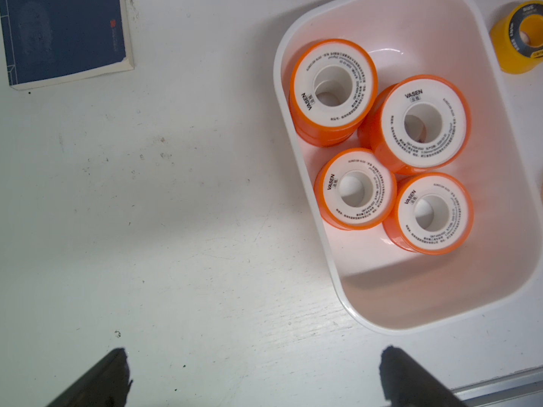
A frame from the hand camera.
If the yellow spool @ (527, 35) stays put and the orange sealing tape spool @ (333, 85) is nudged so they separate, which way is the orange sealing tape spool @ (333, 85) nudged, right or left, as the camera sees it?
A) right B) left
B)
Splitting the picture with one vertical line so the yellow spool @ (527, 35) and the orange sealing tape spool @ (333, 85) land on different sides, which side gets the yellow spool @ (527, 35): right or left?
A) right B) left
A)
